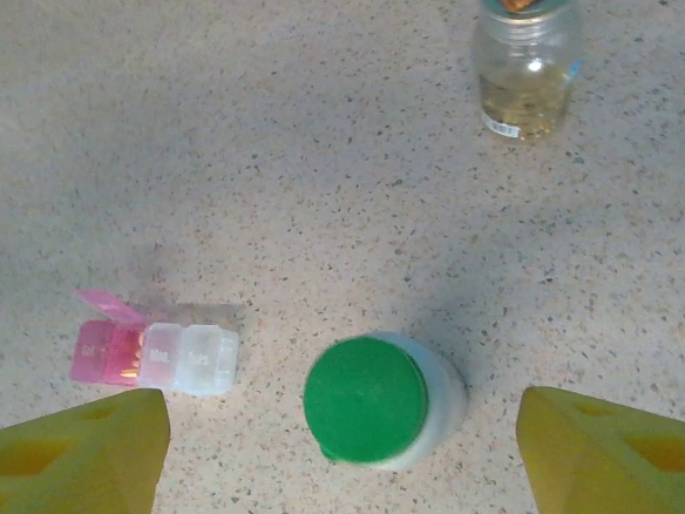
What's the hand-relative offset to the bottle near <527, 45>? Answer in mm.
right 81 mm, up 61 mm, forward 145 mm
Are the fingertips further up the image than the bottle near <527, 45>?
no
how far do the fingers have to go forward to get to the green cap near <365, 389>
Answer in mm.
41 mm
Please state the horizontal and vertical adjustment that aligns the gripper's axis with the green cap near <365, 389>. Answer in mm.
right 8 mm, down 34 mm
